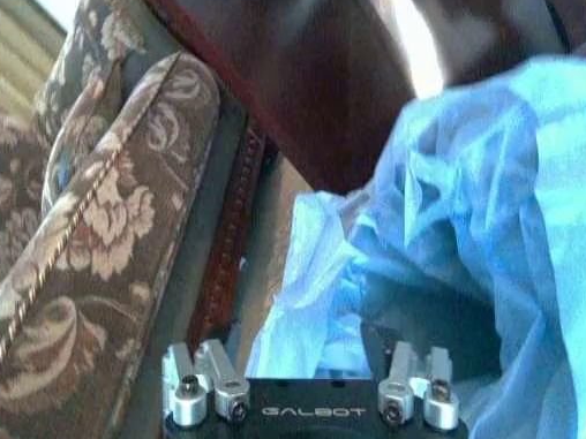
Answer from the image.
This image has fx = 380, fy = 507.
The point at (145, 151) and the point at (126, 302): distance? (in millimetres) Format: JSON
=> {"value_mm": 278}
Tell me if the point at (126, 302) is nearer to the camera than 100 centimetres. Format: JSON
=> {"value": true}
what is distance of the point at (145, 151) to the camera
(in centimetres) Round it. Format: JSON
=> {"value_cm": 79}
